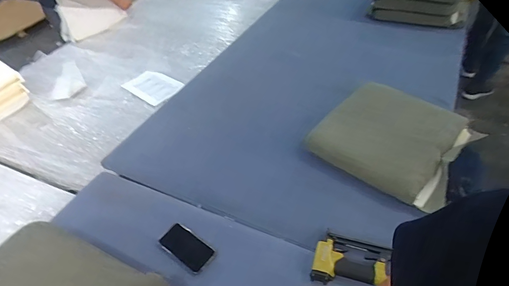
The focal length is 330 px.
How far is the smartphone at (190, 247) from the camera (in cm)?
89.5
